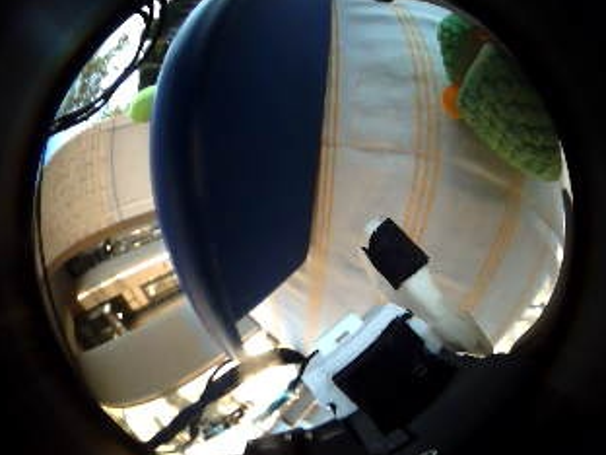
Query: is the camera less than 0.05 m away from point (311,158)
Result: No.
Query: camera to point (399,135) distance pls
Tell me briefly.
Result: The depth of point (399,135) is 6.5 cm.
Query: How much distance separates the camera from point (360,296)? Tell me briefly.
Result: In camera coordinates, point (360,296) has a depth of 11.3 cm.
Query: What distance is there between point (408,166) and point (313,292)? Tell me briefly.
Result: A straight line from point (408,166) to point (313,292) would be 13.7 cm long.
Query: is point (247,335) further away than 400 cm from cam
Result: No.
